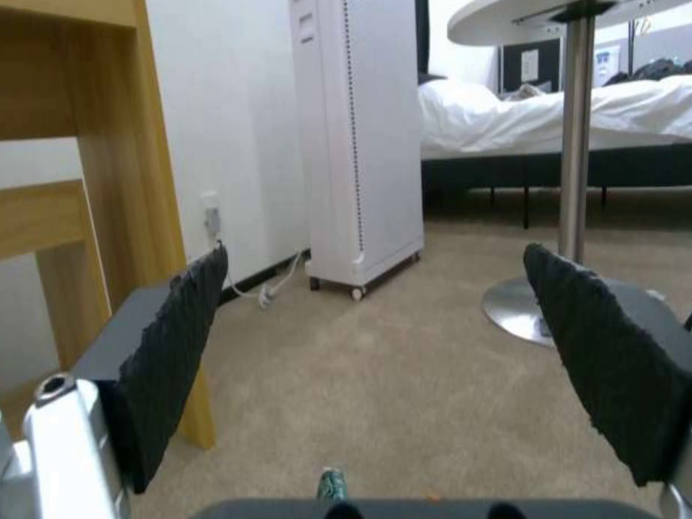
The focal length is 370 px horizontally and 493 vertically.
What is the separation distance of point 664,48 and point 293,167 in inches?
163.82

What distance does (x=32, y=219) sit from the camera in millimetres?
668

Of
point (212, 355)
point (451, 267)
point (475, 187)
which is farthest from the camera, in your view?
point (475, 187)

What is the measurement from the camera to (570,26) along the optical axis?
965 mm

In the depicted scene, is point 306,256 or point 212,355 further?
point 306,256

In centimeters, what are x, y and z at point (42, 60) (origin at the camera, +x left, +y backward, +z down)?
(67.2, -80.4, -33.0)

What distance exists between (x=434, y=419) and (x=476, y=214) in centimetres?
183.9

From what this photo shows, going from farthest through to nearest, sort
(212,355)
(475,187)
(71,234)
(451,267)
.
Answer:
(475,187)
(451,267)
(212,355)
(71,234)

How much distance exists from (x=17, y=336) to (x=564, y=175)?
1.61 meters

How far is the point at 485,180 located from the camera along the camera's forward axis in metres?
2.15

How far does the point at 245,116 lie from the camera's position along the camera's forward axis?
1596 mm

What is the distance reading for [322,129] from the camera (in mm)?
1353

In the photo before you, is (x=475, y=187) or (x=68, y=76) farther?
(x=475, y=187)

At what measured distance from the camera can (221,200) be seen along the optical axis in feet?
5.02

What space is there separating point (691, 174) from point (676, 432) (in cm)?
217.1

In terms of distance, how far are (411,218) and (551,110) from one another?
908mm

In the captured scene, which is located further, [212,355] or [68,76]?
[212,355]

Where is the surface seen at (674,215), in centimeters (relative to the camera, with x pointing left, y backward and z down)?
(-172.8, -187.6, -17.2)

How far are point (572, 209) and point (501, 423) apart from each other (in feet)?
1.89

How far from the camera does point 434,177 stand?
91.98 inches

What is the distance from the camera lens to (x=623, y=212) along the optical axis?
2.05m

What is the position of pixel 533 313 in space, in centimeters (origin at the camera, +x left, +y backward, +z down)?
(-58.9, -113.2, 12.7)

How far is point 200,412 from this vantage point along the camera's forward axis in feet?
2.62
